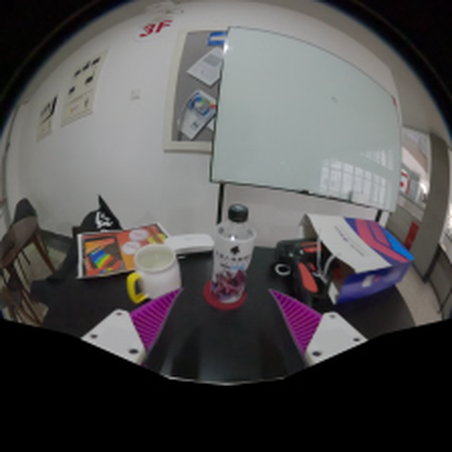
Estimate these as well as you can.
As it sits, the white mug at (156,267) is 8.8 cm tall.
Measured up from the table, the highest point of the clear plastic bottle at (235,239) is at 19.5 cm.
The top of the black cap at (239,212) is 19.9 cm above the table.
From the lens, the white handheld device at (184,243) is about 44.5 cm away.
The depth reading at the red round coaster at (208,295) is 34.2 cm.
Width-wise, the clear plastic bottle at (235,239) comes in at 6.1 cm.
